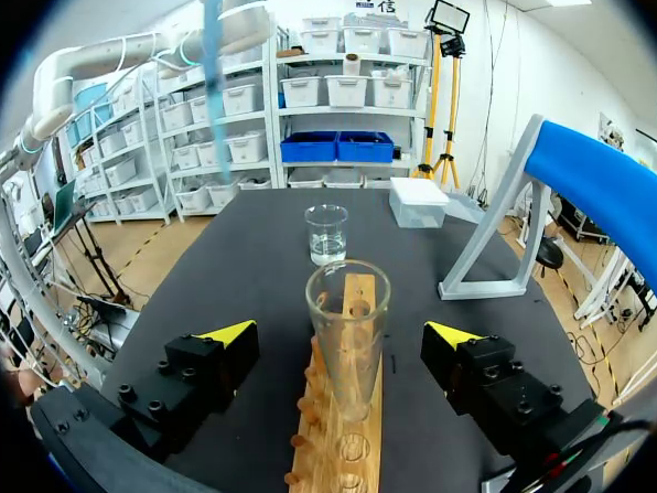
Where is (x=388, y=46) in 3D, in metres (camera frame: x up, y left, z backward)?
(1.488, -0.421, -1.213)

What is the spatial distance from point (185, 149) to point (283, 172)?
102.5 centimetres

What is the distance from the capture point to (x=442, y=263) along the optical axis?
36.6 cm

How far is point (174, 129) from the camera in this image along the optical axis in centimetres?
159.7

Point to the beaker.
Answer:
(325,232)

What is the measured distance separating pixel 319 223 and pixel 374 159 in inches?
56.65

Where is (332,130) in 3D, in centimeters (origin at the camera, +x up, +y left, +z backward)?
(110.9, -2.6, -204.1)

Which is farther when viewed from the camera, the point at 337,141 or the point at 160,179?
the point at 160,179

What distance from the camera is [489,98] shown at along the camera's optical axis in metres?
1.579

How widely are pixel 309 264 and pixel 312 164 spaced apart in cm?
147.8

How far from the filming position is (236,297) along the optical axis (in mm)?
324

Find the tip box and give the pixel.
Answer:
(420, 201)

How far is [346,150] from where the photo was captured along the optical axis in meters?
1.596

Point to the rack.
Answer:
(340, 459)

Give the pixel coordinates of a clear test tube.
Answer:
(348,338)

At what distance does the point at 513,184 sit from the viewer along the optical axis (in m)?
0.194

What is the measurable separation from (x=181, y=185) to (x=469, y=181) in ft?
10.329

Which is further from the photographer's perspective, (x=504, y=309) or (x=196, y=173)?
(x=196, y=173)

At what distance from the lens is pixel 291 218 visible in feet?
1.672

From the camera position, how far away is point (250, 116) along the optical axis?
152.3cm

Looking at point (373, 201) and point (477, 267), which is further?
point (373, 201)
